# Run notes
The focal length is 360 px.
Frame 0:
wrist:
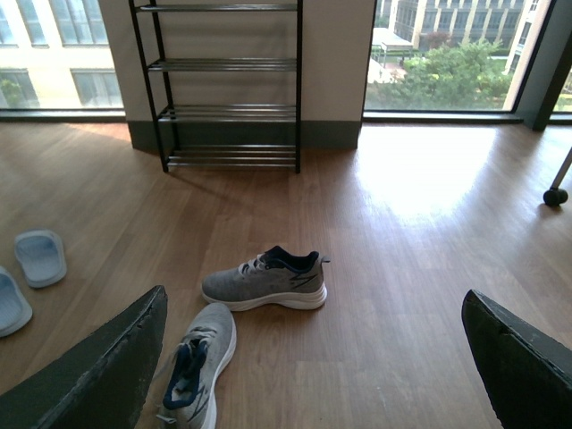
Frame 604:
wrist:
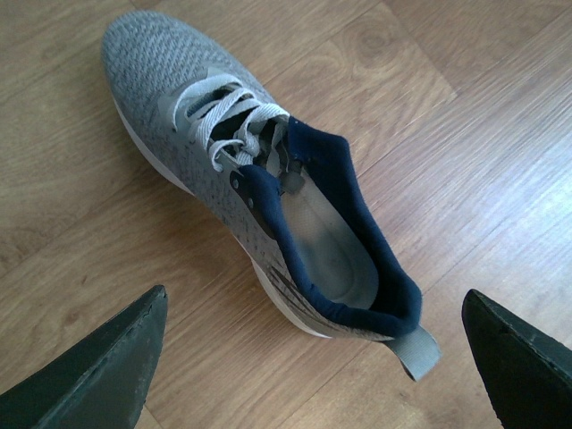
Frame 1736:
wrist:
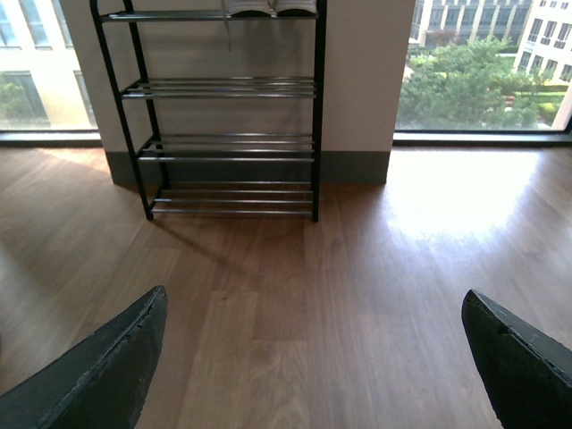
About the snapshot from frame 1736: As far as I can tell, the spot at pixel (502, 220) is 1043 mm from the camera.
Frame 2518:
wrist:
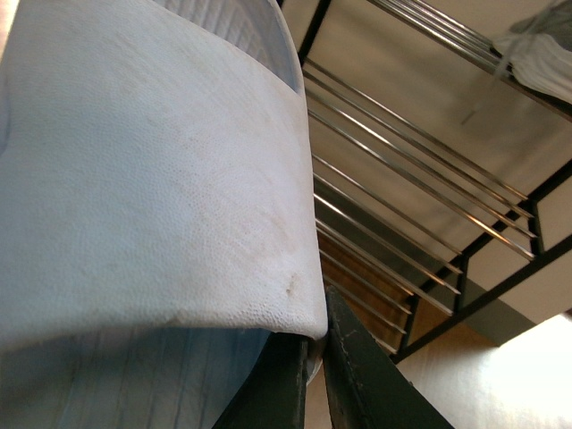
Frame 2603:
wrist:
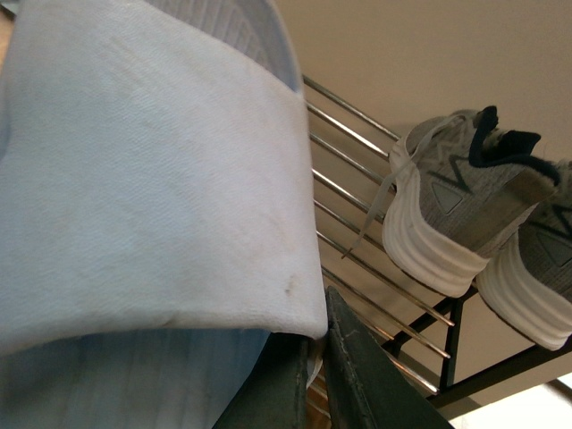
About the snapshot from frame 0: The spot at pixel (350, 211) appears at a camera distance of 1090 mm.
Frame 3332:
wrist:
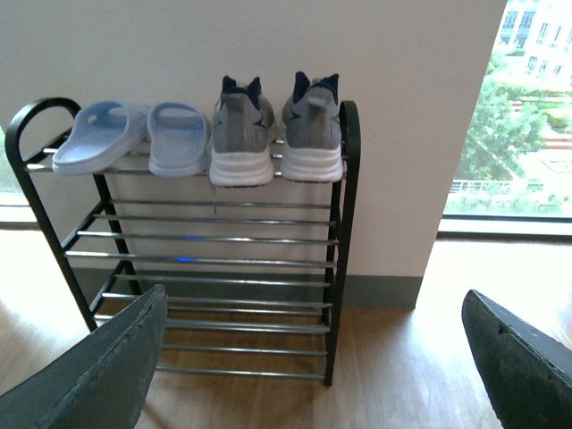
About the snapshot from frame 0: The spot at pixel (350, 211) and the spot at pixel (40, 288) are 828 mm apart.
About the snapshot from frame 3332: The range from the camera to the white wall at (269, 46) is 492 mm.
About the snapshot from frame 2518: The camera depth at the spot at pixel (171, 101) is 71 mm.
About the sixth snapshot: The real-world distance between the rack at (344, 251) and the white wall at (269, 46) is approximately 305 mm.
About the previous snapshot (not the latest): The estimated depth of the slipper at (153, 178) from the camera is 62 mm.
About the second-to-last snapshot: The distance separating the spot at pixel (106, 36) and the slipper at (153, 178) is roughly 30 mm.
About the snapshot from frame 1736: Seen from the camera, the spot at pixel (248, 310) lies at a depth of 762 mm.
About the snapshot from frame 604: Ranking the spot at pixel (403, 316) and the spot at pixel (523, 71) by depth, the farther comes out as the spot at pixel (523, 71).
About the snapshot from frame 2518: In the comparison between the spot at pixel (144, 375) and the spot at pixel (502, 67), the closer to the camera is the spot at pixel (144, 375).
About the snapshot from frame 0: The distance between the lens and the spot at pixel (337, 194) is 1173 mm.
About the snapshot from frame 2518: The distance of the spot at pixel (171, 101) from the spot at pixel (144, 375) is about 83 mm.
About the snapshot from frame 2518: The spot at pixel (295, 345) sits 71 mm from the camera.
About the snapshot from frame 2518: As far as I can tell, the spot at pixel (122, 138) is 65 mm from the camera.
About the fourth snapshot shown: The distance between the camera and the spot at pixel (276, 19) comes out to 117 mm.
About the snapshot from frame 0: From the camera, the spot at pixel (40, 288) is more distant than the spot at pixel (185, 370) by 267 mm.
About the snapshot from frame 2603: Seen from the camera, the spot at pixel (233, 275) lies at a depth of 64 mm.
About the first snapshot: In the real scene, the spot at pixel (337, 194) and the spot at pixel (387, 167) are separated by 309 mm, point to point.
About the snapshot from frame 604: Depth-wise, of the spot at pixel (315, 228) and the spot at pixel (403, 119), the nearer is the spot at pixel (315, 228).
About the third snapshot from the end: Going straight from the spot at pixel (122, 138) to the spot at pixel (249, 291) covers 36 mm.
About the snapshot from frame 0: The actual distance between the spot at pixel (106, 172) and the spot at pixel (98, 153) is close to 226 mm.
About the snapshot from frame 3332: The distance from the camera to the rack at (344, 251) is 503 mm.
